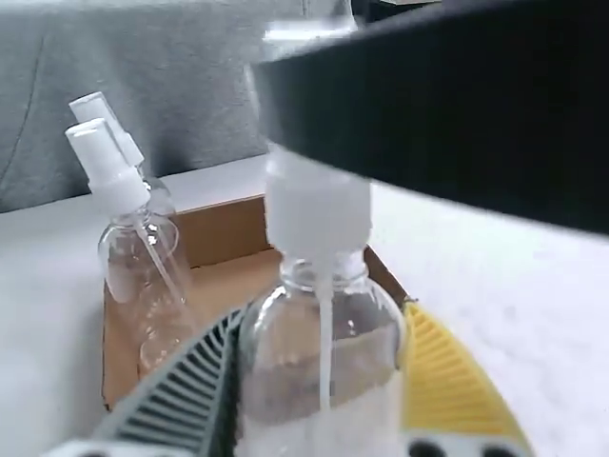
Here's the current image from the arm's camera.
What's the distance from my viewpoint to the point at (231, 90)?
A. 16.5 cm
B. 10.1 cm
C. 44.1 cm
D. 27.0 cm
C
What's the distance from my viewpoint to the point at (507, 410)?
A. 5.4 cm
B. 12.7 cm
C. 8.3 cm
C
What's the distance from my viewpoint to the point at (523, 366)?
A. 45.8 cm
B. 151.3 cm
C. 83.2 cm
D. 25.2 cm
D
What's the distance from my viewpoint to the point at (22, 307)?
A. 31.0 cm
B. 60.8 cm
A
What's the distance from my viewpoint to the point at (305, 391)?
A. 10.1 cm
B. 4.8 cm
A
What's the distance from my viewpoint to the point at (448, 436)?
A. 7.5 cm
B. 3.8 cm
A
